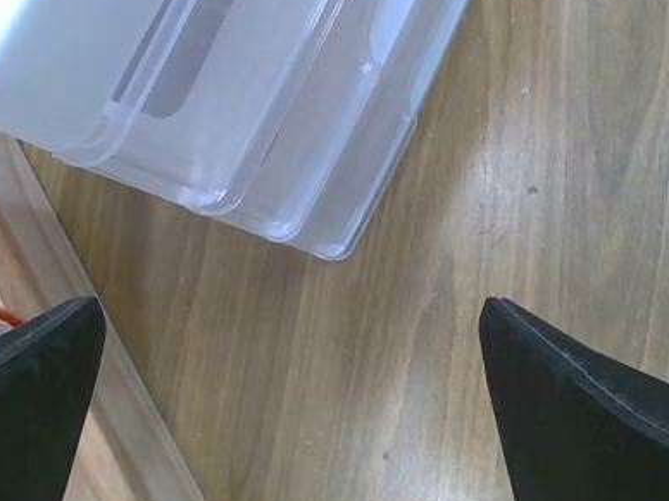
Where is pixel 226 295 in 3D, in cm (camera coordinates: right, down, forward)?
(-5.3, 2.2, 33.2)

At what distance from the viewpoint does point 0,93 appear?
0.107 m

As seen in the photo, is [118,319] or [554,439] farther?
[118,319]

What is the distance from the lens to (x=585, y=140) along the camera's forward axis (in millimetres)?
296

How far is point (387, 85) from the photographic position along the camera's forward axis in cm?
26.4

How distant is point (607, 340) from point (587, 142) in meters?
0.086

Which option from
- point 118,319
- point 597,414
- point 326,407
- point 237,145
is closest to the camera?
point 597,414

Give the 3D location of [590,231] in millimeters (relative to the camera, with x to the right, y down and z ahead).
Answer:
(109, -8, 291)

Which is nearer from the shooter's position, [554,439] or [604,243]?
[554,439]

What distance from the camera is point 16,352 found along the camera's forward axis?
11.0 cm

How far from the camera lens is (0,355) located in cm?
10.9

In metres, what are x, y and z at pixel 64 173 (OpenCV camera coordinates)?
(-0.149, -0.043, 0.366)

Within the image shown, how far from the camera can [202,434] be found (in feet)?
1.071

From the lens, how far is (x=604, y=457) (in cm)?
8.9

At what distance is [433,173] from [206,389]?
0.151m

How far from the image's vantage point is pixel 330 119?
0.778 ft

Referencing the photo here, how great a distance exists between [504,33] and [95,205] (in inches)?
8.89

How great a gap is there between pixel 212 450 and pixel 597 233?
0.202m

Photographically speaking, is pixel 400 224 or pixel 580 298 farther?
pixel 400 224

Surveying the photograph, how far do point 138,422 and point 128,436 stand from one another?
0.013m

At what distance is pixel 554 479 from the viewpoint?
10.8cm

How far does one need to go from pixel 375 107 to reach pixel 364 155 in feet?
0.072

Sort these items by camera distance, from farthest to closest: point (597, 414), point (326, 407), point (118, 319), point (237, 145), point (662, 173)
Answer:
point (118, 319), point (326, 407), point (662, 173), point (237, 145), point (597, 414)
